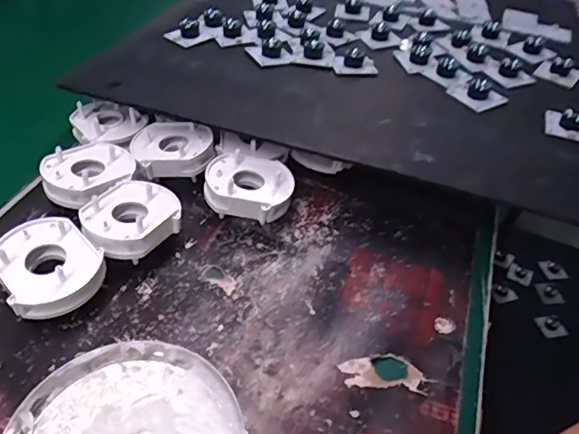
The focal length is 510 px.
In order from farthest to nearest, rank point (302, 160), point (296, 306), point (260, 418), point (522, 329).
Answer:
point (522, 329) > point (302, 160) > point (296, 306) > point (260, 418)

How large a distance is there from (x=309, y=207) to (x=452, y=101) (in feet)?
0.620

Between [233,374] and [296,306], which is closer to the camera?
[233,374]

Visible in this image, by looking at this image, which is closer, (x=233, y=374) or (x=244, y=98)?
(x=233, y=374)

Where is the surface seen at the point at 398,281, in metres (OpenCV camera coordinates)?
(0.082, 0.049, 0.384)

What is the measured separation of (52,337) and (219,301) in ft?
0.365

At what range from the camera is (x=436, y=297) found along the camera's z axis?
376mm

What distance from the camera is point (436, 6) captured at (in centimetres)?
71.6

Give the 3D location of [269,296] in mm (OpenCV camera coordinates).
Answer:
(-14, 57, 367)

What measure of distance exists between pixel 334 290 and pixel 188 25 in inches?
13.70

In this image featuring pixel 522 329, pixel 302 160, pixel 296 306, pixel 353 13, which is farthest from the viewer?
pixel 522 329

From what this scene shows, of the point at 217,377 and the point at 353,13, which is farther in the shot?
the point at 353,13

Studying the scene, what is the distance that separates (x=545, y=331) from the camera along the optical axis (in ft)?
2.959

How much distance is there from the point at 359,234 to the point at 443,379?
13.5 cm

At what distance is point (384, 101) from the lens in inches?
19.25

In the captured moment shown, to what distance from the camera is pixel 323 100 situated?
1.551ft

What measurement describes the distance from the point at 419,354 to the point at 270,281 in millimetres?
115

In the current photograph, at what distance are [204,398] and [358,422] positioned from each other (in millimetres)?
94

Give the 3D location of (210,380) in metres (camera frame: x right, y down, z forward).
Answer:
(-0.049, 0.101, 0.313)

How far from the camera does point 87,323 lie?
34.5 centimetres

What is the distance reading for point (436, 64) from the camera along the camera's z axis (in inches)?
21.18

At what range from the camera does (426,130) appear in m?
0.446

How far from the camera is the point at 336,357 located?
0.336 meters
